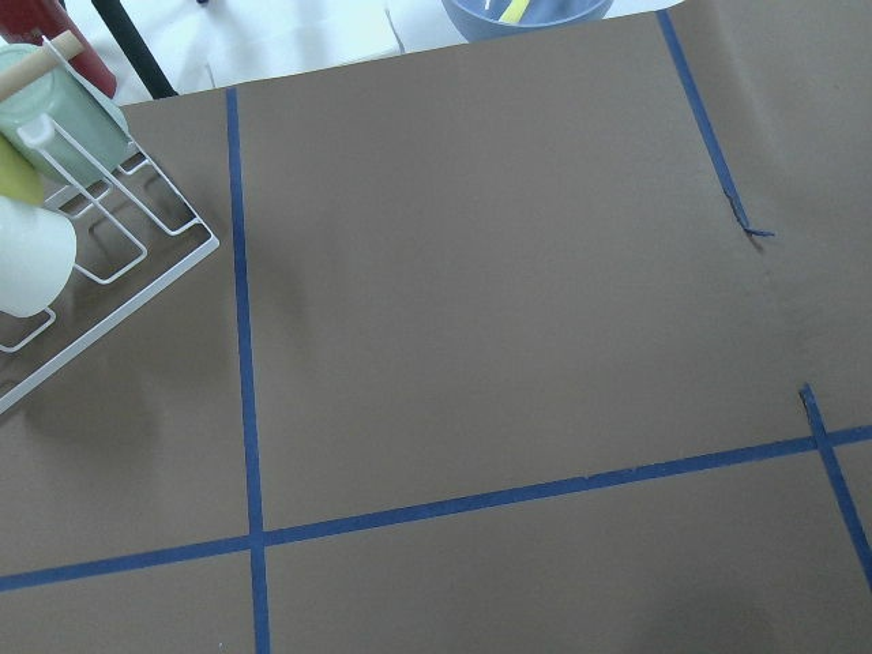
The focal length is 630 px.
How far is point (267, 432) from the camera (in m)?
0.468
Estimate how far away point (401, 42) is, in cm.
70.3
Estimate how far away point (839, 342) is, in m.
0.462
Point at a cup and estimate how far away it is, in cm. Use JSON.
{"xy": [37, 237], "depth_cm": 40.2}
